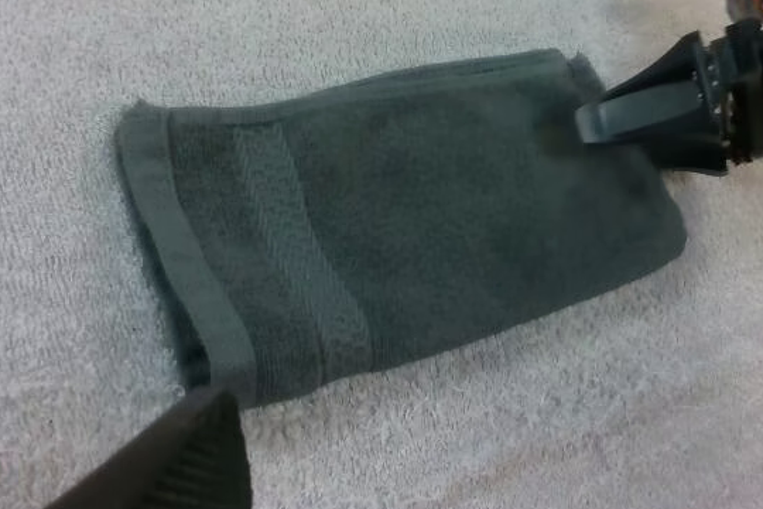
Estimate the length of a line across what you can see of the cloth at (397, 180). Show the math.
Real size ≈ 13.4 cm
Endpoints: (368, 81), (448, 348)
Size in the image = √((448 − 368)² + (348 − 81)²) = 279 px
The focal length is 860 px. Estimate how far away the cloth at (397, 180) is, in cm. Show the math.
Distance from the camera = focal length × real size / size in the image = 860 × 13.4 / 279 = 41.3 cm
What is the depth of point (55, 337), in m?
0.304
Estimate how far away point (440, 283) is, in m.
0.388
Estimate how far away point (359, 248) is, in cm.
37.6
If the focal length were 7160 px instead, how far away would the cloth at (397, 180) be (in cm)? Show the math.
Distance from the camera = focal length × real size / size in the image = 7160 × 13.4 / 279 = 343.9 cm
